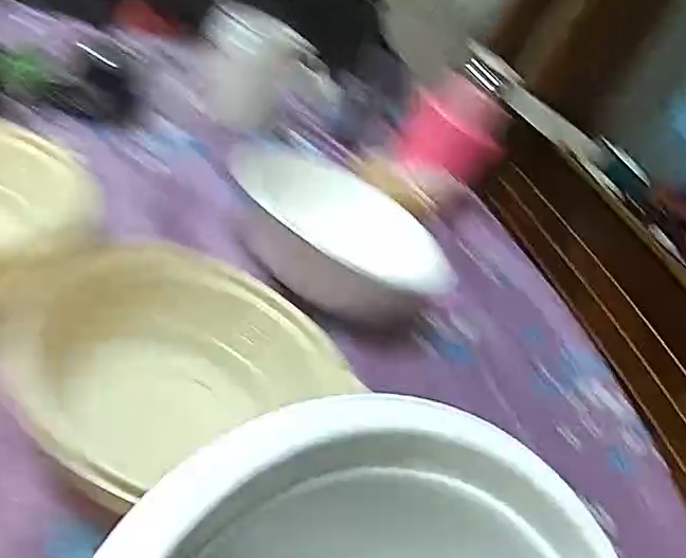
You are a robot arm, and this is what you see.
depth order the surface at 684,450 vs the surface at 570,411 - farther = surface at 684,450
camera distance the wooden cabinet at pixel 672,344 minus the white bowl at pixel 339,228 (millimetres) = 593
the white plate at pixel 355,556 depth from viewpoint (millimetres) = 126
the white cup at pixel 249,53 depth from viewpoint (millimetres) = 577
